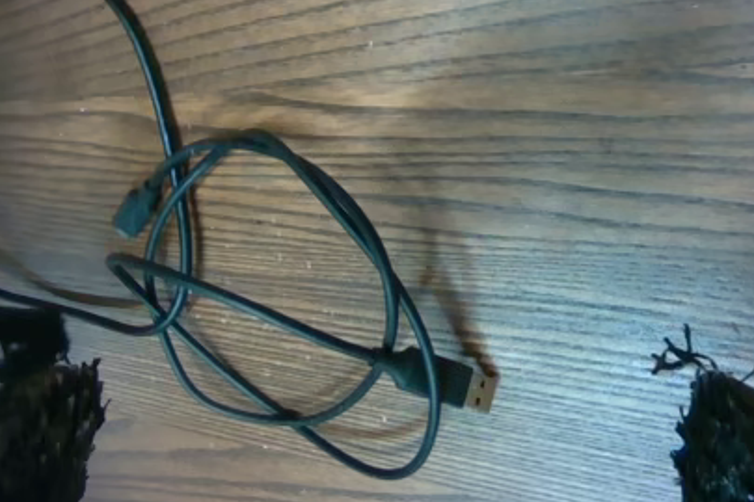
Operator: Along the approach direction, how far must the gripper still advance to reach the small plug at (144, 198)?
Robot: Approximately 14.6 cm.
Operator: how far sideways is the small plug at (144, 198) from the tool tip
Robot: 10.3 cm left.
